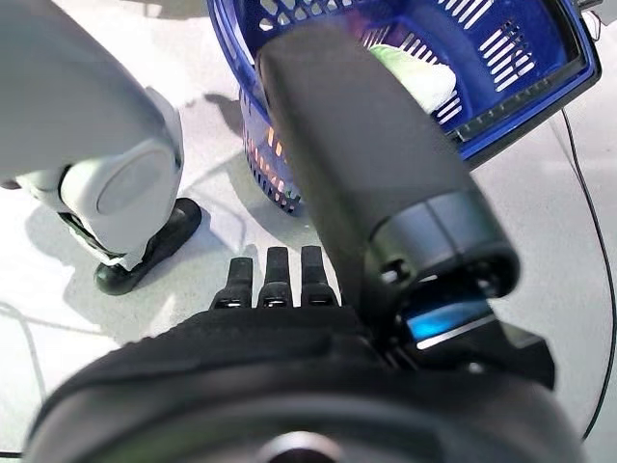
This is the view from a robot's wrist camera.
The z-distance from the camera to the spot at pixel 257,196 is 57.4 centimeters.
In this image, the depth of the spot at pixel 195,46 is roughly 59.1 centimeters.
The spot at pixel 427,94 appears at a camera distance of 45.5 centimeters.
